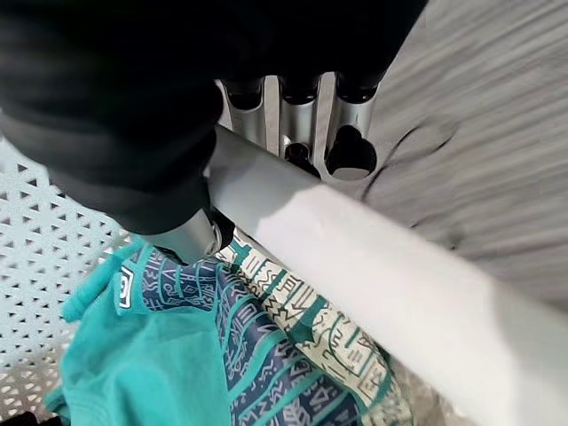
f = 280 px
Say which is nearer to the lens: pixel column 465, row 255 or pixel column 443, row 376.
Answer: For pixel column 465, row 255 versus pixel column 443, row 376, closer to the camera is pixel column 443, row 376.
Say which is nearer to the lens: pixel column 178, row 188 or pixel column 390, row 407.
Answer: For pixel column 178, row 188 versus pixel column 390, row 407, closer to the camera is pixel column 178, row 188.
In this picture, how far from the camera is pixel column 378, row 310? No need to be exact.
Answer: The distance between the lens and pixel column 378, row 310 is 7 centimeters.
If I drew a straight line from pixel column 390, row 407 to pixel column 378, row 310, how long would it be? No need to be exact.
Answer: As the crow flies, pixel column 390, row 407 to pixel column 378, row 310 is 8 centimeters.
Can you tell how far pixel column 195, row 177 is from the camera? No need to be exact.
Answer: The depth of pixel column 195, row 177 is 7 centimeters.
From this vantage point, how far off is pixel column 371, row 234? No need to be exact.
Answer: Along the camera's viewing axis, pixel column 371, row 234 is 7 centimeters out.
